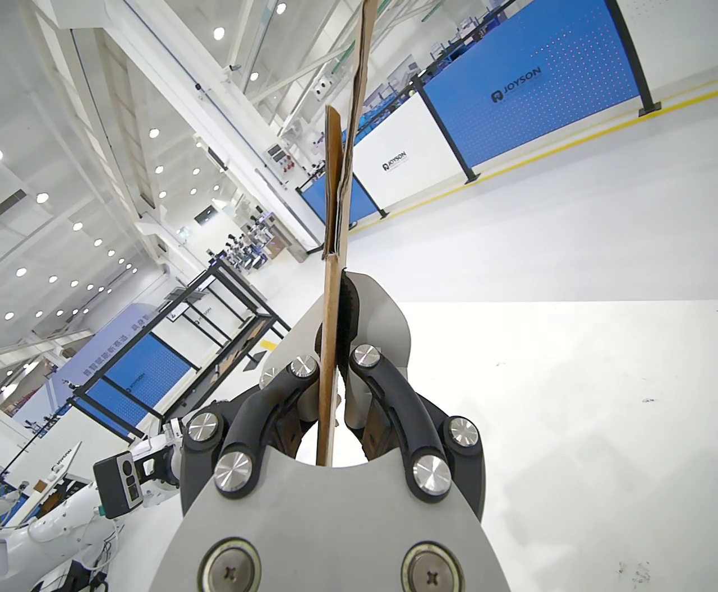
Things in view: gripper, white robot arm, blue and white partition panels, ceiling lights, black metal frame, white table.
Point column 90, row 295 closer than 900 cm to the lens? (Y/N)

Y

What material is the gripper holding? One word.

Cardboard

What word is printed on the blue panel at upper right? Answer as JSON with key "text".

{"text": "JOYSON"}

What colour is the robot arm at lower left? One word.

White

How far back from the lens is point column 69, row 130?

357 cm

